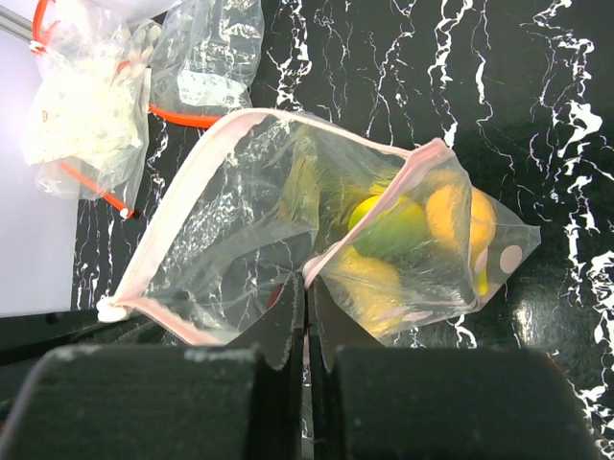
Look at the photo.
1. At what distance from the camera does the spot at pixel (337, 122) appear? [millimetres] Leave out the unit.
498
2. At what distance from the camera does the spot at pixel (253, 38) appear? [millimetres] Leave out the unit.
570
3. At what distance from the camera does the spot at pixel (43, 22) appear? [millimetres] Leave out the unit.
587
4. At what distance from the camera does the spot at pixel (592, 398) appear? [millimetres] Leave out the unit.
341
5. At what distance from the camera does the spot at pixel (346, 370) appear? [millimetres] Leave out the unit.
35
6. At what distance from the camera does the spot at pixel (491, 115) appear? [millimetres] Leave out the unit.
409
